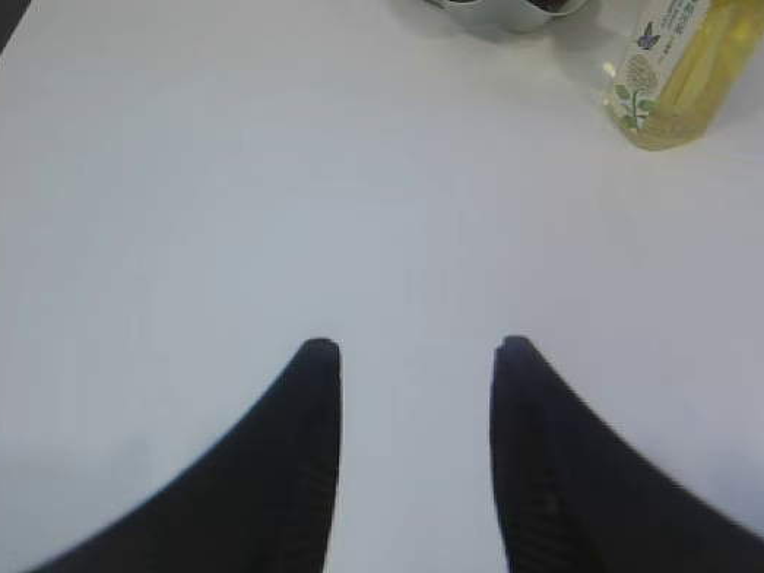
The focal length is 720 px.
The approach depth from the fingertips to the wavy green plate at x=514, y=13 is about 423 mm.
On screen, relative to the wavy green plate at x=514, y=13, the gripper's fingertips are lower.
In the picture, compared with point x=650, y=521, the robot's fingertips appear higher.
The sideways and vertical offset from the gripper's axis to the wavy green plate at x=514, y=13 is 74 mm right and 11 mm up.
